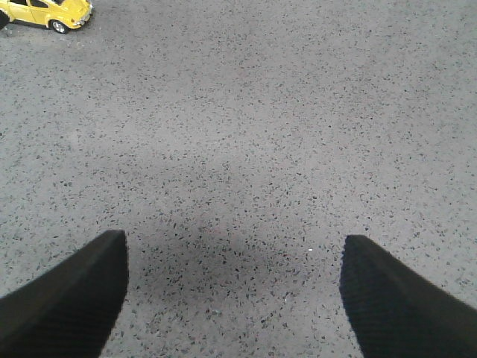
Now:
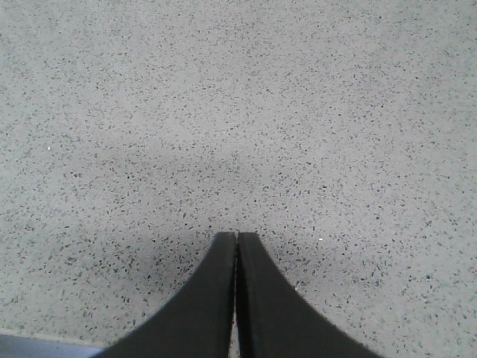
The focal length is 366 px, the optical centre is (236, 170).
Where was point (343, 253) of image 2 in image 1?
[332, 264]
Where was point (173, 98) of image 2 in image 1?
[165, 108]
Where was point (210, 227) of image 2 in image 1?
[200, 237]
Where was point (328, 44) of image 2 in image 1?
[319, 56]
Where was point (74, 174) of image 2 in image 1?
[64, 184]
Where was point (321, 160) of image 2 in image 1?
[311, 171]
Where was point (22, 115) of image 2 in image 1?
[13, 124]
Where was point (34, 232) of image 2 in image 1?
[22, 242]
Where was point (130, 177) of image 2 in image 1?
[120, 186]
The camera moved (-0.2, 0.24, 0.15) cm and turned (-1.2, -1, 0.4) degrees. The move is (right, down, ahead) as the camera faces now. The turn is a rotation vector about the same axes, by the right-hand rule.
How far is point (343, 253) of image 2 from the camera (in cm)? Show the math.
In image 1: (332, 264)
Lens distortion: small
Corrected for the turn = (332, 264) rotated by (1.2, 1, -0.4) degrees = (339, 256)
Shift in x = 339 - 343 = -4 px, too small to triangulate
Depth by eye: about 26.7 cm
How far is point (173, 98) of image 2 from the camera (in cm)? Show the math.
In image 1: (165, 108)
Lens distortion: small
Corrected for the turn = (165, 108) rotated by (1.2, 1, -0.4) degrees = (171, 101)
Shift in y = 101 - 98 = 3 px, too small to triangulate
Depth by eye: about 33.6 cm
